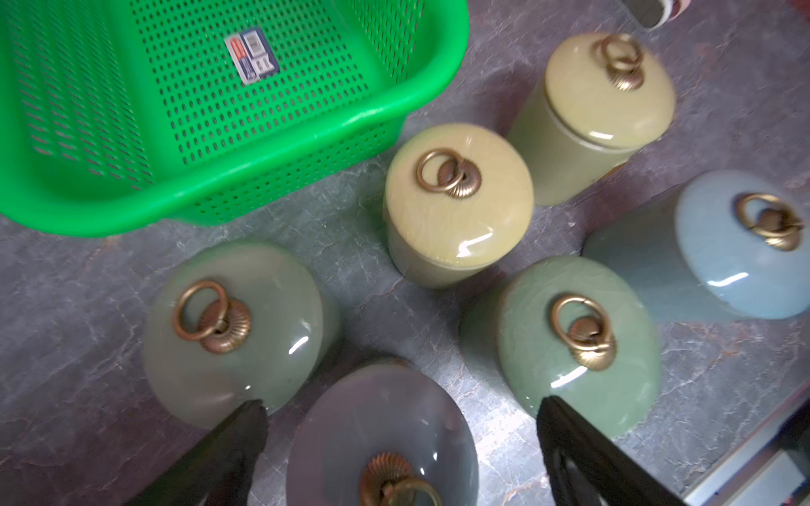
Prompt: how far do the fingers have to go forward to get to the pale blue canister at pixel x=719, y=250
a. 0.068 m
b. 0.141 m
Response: a

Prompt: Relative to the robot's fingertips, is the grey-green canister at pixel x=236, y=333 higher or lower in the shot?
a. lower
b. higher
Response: b

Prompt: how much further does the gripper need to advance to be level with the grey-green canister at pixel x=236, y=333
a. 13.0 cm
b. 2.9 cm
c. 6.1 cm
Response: b

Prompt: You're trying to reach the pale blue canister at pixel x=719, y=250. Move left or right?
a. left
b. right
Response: b

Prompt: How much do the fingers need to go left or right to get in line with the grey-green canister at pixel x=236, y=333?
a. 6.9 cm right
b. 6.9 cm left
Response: b

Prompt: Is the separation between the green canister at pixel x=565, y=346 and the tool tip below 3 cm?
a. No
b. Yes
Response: a

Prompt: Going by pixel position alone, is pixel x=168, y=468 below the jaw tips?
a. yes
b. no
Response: a

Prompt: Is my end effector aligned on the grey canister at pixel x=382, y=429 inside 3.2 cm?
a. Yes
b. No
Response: a

